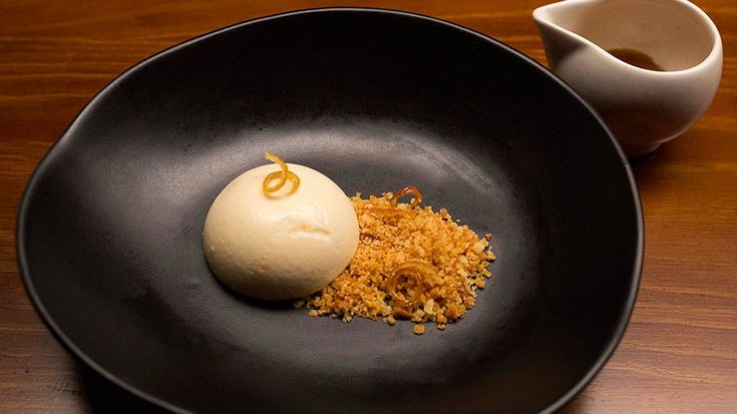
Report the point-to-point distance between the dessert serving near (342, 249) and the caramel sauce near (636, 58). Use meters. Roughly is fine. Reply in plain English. Around 0.16 meters.
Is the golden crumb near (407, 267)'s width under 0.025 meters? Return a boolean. False
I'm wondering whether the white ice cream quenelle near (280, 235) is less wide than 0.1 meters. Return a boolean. True
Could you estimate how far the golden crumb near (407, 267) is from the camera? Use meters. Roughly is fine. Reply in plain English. Depth: 0.44 meters.
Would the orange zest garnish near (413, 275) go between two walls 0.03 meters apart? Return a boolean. True
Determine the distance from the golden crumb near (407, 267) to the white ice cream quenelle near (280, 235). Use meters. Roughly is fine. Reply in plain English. 0.05 meters or so.
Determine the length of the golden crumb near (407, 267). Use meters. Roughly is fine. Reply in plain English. close to 0.08 meters
